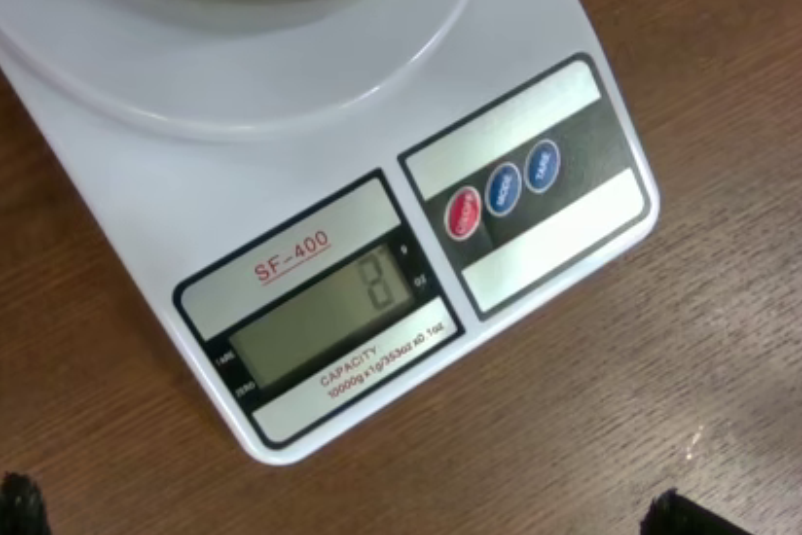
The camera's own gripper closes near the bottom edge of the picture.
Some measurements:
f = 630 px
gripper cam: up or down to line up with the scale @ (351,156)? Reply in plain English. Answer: Direction: up.
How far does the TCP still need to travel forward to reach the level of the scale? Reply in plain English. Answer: I'd say 10.6 cm.
